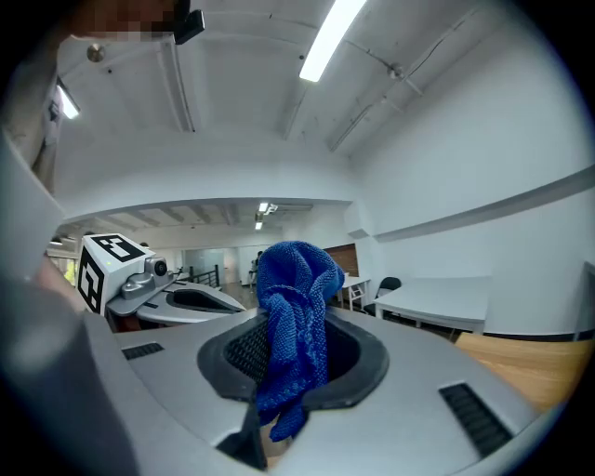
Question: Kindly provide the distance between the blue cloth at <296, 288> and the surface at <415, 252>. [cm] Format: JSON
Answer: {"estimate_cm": 236.5}

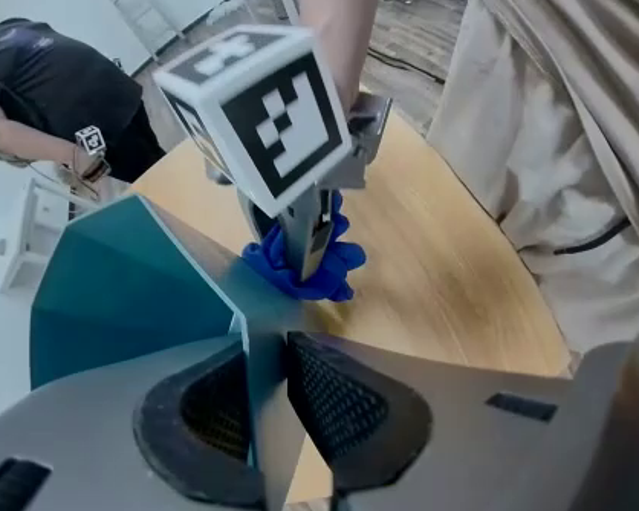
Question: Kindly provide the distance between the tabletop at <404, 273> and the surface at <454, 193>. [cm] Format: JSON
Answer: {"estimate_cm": 16.2}

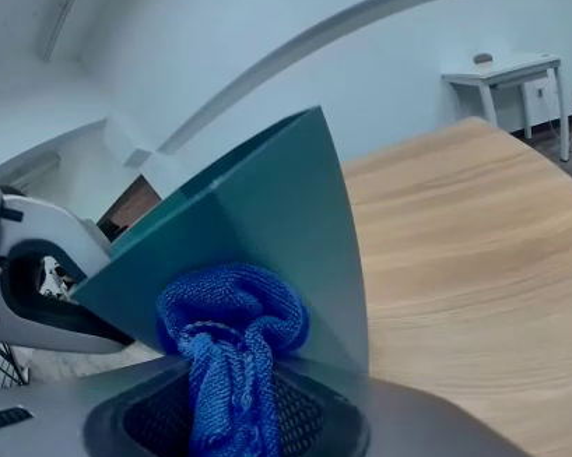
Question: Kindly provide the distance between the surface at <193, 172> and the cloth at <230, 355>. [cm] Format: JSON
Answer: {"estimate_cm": 269.8}

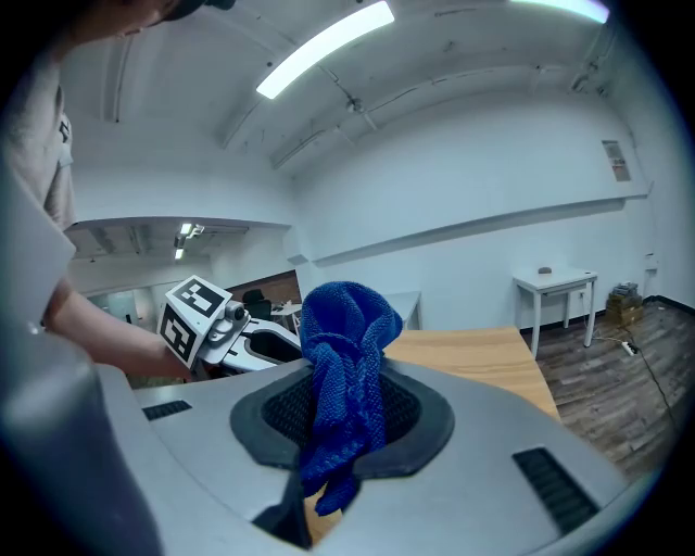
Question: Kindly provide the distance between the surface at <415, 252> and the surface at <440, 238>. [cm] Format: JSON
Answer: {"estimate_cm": 37.0}

